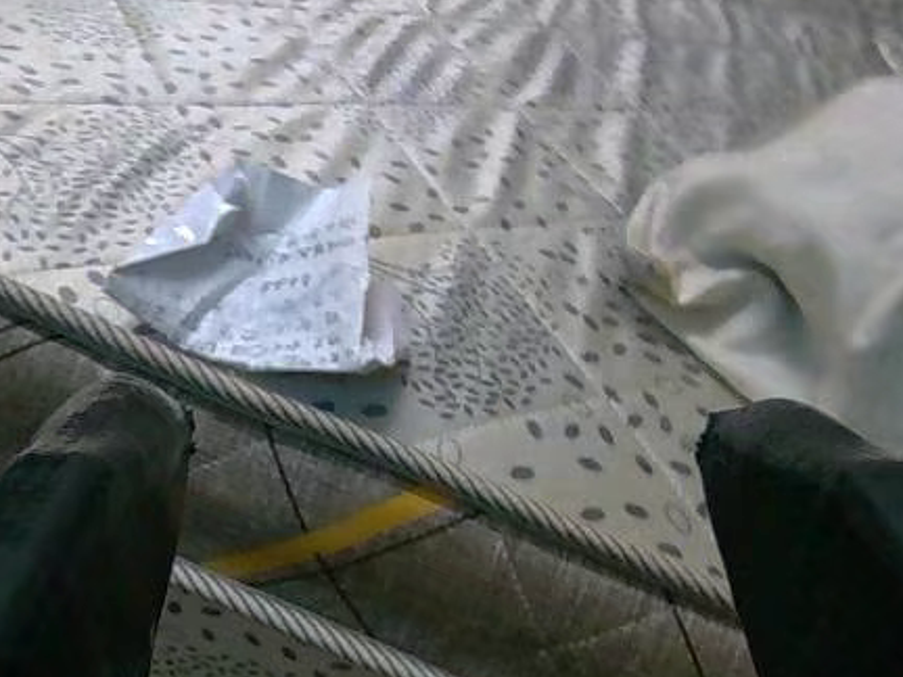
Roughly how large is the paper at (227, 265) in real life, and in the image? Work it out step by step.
Real span ≈ 7.9 cm
Edge pixels: (127, 260), (369, 272)
Span in pixels = √((369 − 127)² + (272 − 260)²) = 242 px
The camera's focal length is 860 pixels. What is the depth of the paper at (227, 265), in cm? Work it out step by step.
Distance = focal length × real span ÷ span in pixels = 860 × 7.9 ÷ 242 = 28.1 cm
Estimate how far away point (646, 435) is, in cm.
31.7
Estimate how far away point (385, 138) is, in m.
0.415
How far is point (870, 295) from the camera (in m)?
0.301
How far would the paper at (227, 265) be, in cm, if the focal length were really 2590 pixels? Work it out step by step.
Distance = focal length × real span ÷ span in pixels = 2590 × 7.9 ÷ 242 = 84.5 cm
